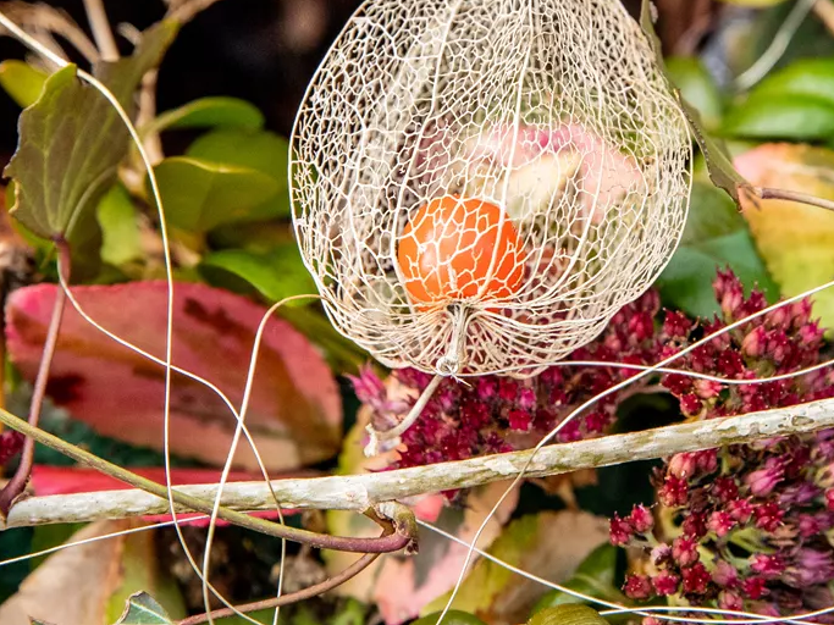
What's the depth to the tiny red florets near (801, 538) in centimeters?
around 25.1cm
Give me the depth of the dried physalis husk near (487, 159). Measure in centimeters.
around 23.8cm
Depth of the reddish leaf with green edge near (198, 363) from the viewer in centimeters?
around 27.3cm
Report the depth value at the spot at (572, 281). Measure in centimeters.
around 24.1cm
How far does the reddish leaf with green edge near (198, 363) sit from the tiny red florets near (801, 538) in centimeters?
around 8.0cm
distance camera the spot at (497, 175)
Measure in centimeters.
around 23.8cm
